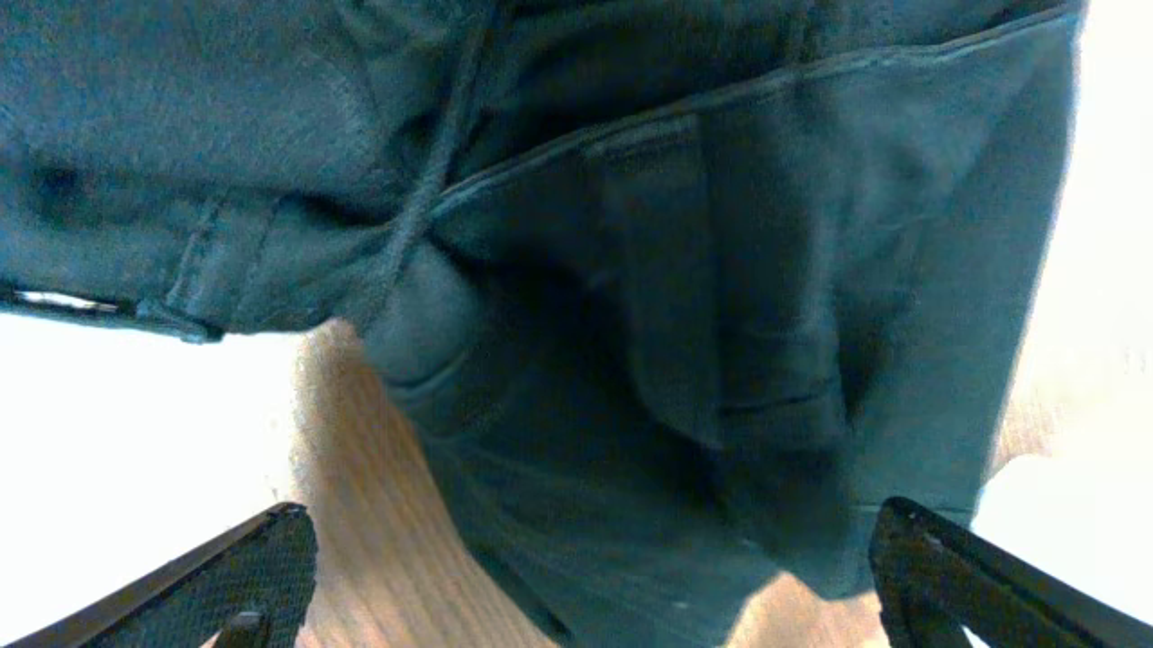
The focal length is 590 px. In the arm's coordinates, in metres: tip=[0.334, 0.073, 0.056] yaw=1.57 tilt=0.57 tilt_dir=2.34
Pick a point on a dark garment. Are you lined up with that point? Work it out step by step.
Dark garment: pixel (690, 317)
Where the gripper would land: (532, 492)
Gap right in the picture ≈ 0.021 m
Gap up in the picture ≈ 0.034 m
Picture right, in the arm's axes = (cos(yaw), sin(yaw)) = (cos(1.57), sin(1.57)) = (0.001, 1.000)
Picture up, in the arm's axes = (-sin(yaw), cos(yaw)) = (-1.000, 0.001)
Move = gap right * picture right + gap up * picture up = 0.021 * (0.001, 1.000) + 0.034 * (-1.000, 0.001) = (-0.034, 0.021) m
Goal = tip + move = (0.334, 0.073) + (-0.034, 0.021) = (0.300, 0.094) m
Distance to move = sqrt((-0.034)^2 + 0.021^2) = 0.040 m
Lined up (within 0.02 m)? 0.040 >= 0.02, so no
